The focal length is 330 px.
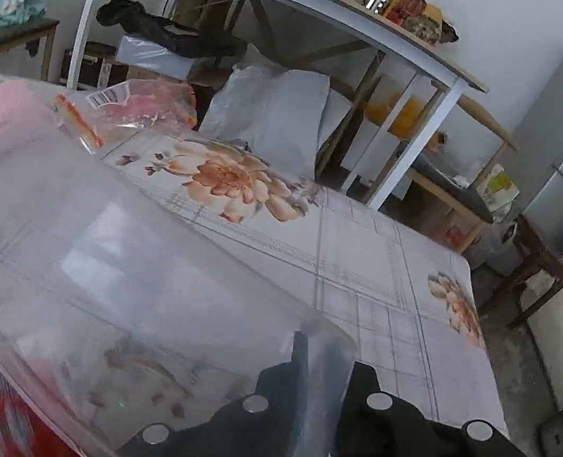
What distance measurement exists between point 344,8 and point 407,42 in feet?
0.546

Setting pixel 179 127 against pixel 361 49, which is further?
pixel 361 49

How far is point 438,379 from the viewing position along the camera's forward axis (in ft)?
0.664

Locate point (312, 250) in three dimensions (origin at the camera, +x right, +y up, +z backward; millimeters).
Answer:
(25, -17, -262)

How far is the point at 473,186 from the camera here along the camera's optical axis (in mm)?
1150

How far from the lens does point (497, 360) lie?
1.028 meters

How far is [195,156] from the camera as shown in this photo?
29.1cm

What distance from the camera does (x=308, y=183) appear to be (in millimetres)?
344

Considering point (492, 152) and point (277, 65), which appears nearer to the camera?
point (277, 65)

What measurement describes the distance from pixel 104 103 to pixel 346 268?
0.264m

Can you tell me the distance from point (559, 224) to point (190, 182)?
1.998 m

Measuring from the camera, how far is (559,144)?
4.099 ft

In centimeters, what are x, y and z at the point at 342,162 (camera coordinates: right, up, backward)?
(29.6, 33.5, -158.0)

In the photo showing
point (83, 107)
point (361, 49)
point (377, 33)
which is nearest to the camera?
point (83, 107)

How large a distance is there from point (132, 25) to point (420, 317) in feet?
3.796

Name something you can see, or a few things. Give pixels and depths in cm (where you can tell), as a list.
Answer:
- floral-clothed table [371, 272]: 27.1 cm
- clear curved plastic sheet [117, 293]

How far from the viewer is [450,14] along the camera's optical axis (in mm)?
1399

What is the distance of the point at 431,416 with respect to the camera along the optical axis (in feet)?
0.568
